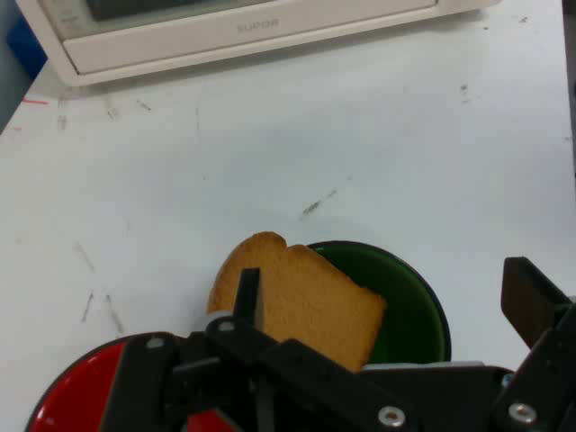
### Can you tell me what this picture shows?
A black robotic gripper hovers over a white tabletop with a slice of bread on a green dish, a red item beside it and part of a Supor appliance behind.

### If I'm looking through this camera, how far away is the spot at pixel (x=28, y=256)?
52.4 cm, roughly.

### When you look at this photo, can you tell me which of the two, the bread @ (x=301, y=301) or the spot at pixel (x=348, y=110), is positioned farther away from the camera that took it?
the spot at pixel (x=348, y=110)

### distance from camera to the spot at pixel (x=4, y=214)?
The depth is 55.4 cm.

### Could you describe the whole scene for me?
A scuffed white table holds a dark green round dish with a slice of bread resting on it, and a bright red round object sits nearby. The front of a pale appliance marked SUPOR is visible at the top. Black gripper parts cover much of the bottom of the view.

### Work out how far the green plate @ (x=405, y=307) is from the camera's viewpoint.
Depth: 42.6 cm.

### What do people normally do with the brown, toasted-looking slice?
Eat it

